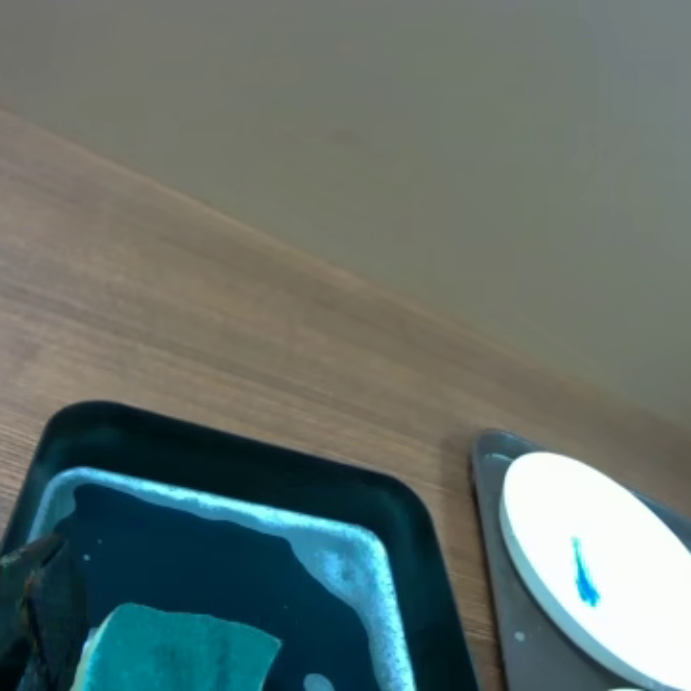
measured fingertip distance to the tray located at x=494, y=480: 15 in
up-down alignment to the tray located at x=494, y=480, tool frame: down by 8 in
